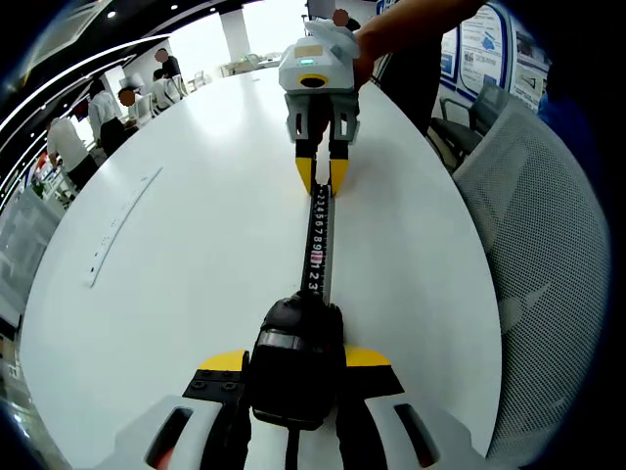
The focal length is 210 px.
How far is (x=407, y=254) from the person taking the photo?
0.200m

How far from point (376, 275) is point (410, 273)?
3.7cm

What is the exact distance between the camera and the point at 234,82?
2.993 feet

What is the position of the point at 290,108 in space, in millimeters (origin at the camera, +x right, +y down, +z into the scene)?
(-12, -168, 211)

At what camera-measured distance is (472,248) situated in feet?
0.635

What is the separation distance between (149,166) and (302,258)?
18.68 inches

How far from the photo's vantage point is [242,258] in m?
0.216

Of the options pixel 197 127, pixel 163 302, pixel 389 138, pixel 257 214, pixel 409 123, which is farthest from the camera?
pixel 197 127

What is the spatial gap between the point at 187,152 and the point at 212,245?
0.309 m

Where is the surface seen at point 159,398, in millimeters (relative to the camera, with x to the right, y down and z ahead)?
(-143, 152, 131)

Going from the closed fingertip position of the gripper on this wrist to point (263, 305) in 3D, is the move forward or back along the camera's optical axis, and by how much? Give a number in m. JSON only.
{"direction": "forward", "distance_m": 0.069}

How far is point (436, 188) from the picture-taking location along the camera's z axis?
0.834ft

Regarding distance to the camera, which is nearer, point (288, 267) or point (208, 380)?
point (208, 380)

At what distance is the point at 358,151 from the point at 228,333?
323mm

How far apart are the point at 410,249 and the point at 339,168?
12.0cm

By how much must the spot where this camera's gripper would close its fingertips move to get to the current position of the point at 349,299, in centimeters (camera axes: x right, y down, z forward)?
(4.0, -1.2, 6.6)

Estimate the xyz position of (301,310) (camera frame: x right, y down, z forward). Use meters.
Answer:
(0.000, 0.031, 0.100)

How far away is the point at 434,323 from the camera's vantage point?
15.6cm

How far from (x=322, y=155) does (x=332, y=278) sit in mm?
214

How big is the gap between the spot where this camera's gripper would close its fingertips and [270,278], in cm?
9.5

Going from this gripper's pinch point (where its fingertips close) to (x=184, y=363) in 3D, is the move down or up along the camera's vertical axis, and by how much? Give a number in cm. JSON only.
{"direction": "down", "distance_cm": 5.3}

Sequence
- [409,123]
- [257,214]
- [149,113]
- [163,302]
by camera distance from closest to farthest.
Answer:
[163,302] < [257,214] < [409,123] < [149,113]

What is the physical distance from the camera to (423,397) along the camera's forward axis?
0.398ft

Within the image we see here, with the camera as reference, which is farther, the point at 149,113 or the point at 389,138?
the point at 149,113

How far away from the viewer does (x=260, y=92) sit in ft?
2.063

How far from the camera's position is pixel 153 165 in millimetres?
387
